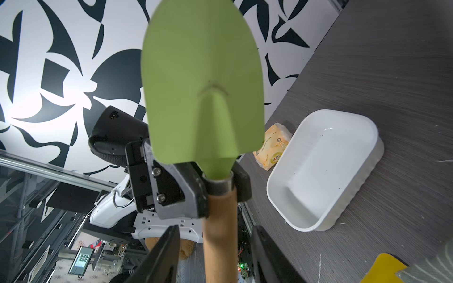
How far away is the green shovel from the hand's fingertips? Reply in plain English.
8.4 cm, roughly.
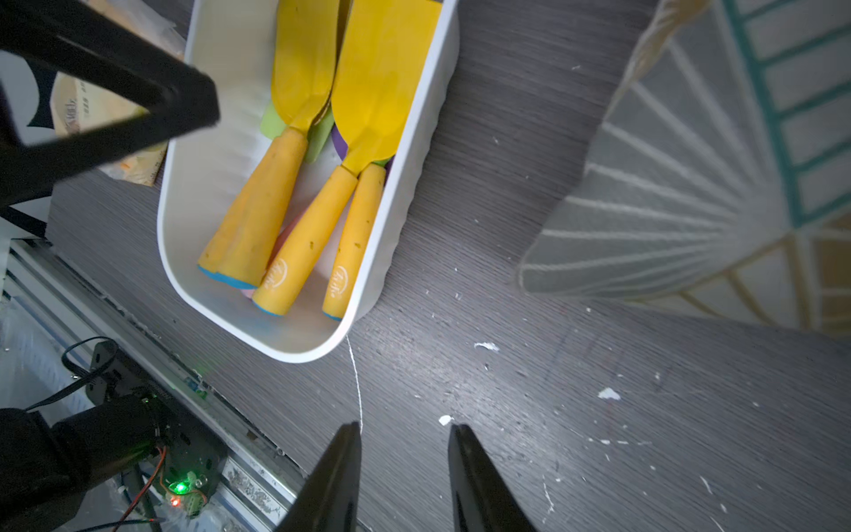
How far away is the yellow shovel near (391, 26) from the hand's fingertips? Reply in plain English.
20.2 cm, roughly.
